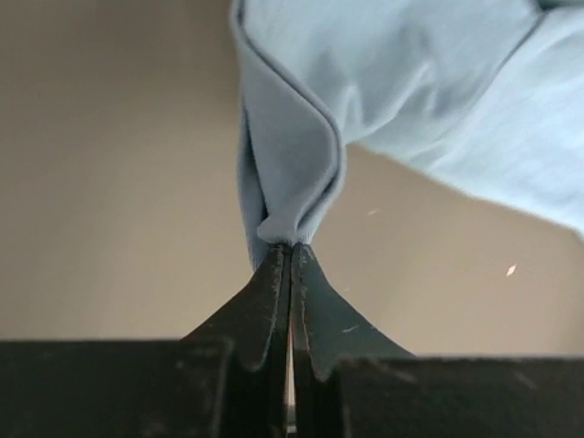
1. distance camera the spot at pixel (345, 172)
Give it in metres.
0.259
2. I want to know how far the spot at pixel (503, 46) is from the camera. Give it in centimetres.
24.0
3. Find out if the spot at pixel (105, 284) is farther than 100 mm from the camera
Yes.
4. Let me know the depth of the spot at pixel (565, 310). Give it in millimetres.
416
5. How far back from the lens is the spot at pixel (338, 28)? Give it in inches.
8.4
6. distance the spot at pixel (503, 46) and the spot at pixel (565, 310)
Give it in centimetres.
27.0
